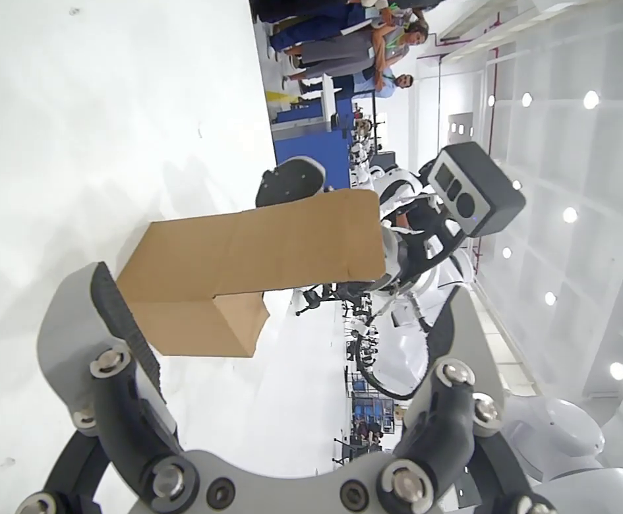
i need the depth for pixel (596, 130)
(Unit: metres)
5.16 metres.
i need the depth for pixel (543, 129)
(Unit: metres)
5.96 metres.
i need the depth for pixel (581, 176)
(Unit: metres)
5.46 metres.
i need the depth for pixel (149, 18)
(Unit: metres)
0.26 metres.
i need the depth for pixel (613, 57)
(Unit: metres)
4.72 metres.
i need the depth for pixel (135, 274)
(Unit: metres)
0.21 metres.
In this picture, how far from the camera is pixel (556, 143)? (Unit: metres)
5.77 metres.
